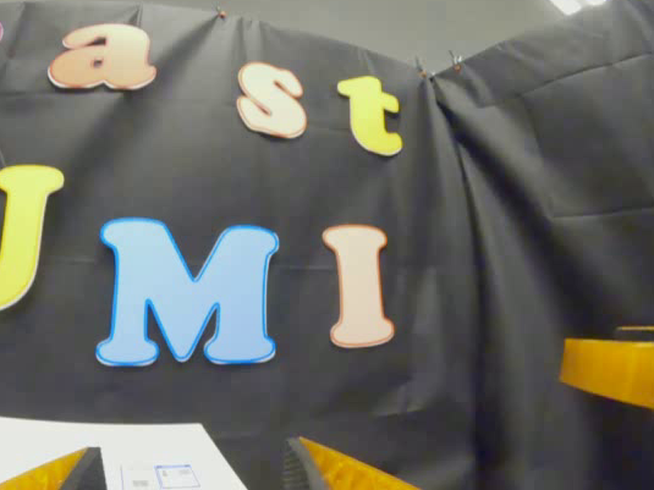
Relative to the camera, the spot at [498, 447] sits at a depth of 829 mm.
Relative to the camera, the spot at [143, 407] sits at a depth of 610 mm.
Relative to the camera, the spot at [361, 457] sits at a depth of 790 mm.
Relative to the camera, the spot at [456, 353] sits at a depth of 957 mm.
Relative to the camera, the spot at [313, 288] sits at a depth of 846 mm.
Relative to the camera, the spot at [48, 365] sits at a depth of 529 mm.
